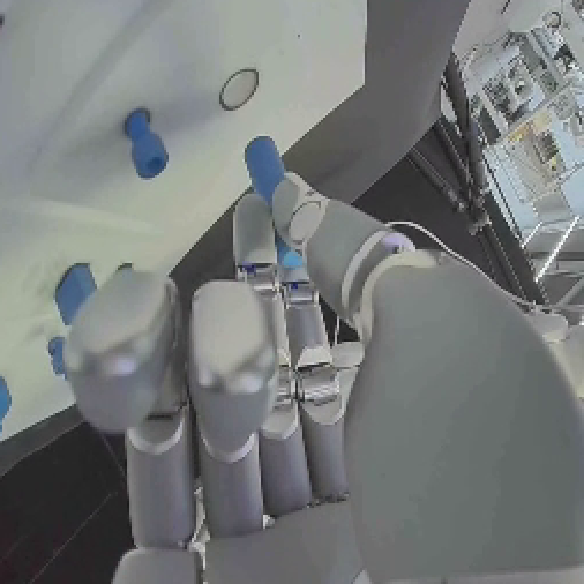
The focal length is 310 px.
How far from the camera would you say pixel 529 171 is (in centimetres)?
238.2

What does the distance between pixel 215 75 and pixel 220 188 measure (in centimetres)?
9.1

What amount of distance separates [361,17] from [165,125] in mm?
124

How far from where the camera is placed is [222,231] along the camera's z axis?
0.289 meters

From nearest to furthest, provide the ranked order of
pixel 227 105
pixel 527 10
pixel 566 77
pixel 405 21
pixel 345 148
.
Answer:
pixel 227 105, pixel 405 21, pixel 345 148, pixel 527 10, pixel 566 77

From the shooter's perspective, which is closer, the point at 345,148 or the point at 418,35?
the point at 418,35

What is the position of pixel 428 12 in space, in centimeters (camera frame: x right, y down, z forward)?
(9.6, -18.1, 19.6)

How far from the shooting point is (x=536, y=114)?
6.892ft

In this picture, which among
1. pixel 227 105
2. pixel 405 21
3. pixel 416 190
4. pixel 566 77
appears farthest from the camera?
pixel 566 77

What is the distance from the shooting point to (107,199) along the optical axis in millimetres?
140

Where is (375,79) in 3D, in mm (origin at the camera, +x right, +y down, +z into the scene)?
(66, -150, 244)

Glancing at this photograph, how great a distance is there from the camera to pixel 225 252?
0.338 meters

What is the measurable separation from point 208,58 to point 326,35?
2.99 inches

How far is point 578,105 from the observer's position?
1990 millimetres

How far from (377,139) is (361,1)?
0.826 ft

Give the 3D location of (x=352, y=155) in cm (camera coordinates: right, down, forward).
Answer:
(7.1, -13.8, 37.7)

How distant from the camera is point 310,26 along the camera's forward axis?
0.144 m

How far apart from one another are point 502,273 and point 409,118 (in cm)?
36.1

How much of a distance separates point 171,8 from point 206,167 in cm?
9.7

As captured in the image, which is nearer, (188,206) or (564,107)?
(188,206)

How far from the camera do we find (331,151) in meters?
0.316

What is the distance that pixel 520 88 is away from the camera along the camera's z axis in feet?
8.402

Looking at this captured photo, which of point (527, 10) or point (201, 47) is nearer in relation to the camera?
point (201, 47)
